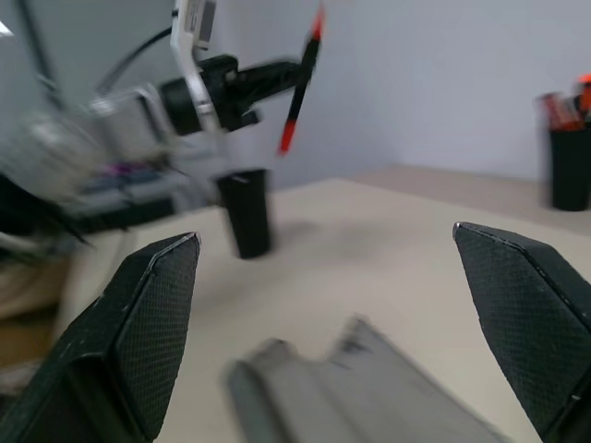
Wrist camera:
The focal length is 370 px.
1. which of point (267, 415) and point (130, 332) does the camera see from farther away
point (267, 415)
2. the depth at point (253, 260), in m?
0.517
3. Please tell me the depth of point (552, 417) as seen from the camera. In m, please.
0.064
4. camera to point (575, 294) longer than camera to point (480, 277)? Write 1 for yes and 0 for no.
0
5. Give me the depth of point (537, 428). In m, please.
0.068
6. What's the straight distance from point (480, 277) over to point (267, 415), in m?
0.180
